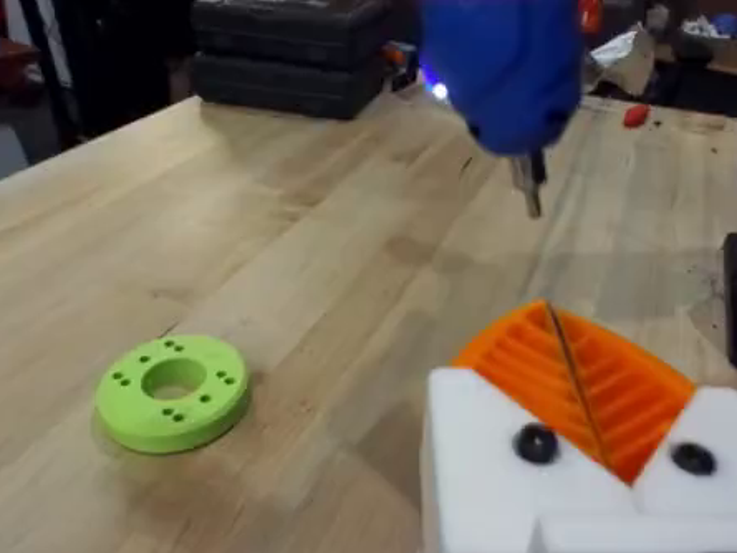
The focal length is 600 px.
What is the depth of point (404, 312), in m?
0.468
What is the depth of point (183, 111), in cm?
80.4
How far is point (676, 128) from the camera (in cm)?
83.3
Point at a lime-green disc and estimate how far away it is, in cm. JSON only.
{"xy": [171, 389], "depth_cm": 38.6}
